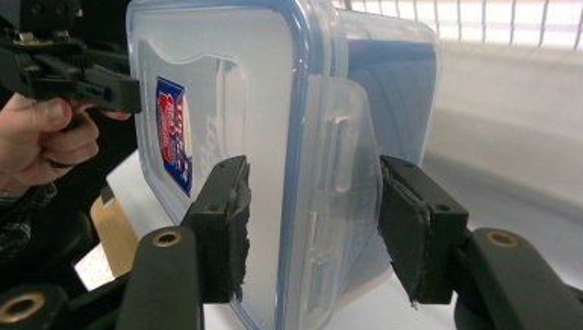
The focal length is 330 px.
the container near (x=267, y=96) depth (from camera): 0.095 meters
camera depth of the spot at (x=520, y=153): 0.249 meters
